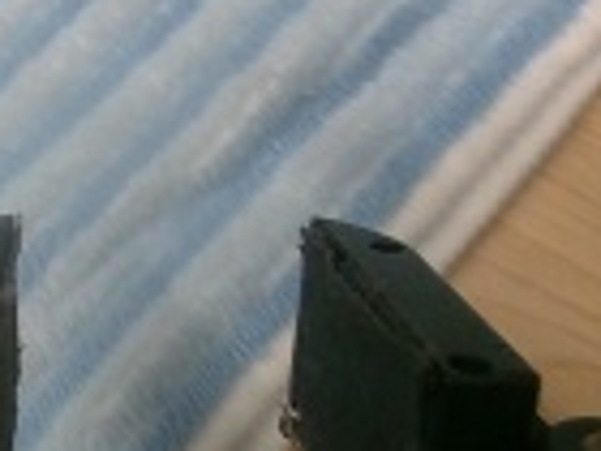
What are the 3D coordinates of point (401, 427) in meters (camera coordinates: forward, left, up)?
(0.080, -0.008, -0.017)

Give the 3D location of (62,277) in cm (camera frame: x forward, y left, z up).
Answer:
(16.3, 4.2, -0.9)

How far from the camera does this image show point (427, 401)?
0.08m

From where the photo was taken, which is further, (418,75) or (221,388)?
(418,75)

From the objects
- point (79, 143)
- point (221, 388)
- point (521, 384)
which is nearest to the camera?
point (521, 384)

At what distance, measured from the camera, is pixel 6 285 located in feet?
0.29

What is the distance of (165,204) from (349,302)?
3.34 inches

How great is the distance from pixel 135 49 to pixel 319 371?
0.11m

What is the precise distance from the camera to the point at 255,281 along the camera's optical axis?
16.4cm

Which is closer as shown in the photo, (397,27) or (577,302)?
(577,302)

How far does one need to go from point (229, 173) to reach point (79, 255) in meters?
0.03

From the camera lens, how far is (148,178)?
173 mm

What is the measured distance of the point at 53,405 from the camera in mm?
152

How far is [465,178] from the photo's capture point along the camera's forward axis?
0.17 meters

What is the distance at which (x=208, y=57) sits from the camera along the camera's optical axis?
185 mm

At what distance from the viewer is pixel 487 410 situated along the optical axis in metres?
0.08

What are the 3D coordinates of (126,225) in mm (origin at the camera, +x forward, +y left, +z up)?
(169, 32, 0)

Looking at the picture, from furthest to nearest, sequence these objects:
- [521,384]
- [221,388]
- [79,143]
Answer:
1. [79,143]
2. [221,388]
3. [521,384]

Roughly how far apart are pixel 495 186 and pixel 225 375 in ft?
0.18

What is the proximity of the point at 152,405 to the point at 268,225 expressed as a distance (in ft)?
0.12

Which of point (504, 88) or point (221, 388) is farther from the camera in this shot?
point (504, 88)

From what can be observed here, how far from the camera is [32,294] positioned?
0.16 meters

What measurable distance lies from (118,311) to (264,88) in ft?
0.17
